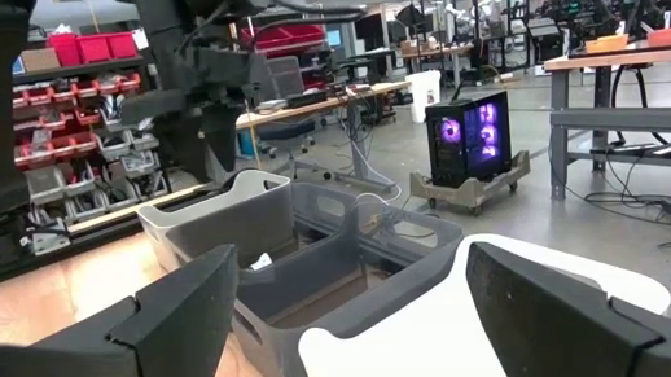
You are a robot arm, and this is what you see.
Operator: Looking at this photo, what's the depth of the surface at (246, 331)?
[A] 1.1 ft [B] 0.7 ft [C] 1.9 ft
Robot: A
Operator: depth check: the surface at (292, 88) vs the surface at (460, 175), which is farther
[A] the surface at (460, 175) [B] the surface at (292, 88)
Robot: B
Operator: the depth at the surface at (343, 276)?
[A] 2.7 ft [B] 1.6 ft [C] 4.7 ft
Robot: B
Operator: Now find how far the surface at (318, 95) is from the surface at (343, 276).
[A] 6.7 ft [B] 3.5 ft
Robot: A
Operator: Please estimate how far the surface at (670, 191) lies from the surface at (292, 88).
[A] 4.1 ft [B] 7.2 ft [C] 2.4 ft [D] 1.4 ft
Robot: B
Operator: How far back from the lens is the surface at (394, 184)?
[A] 9.0 ft [B] 5.9 ft
Robot: A
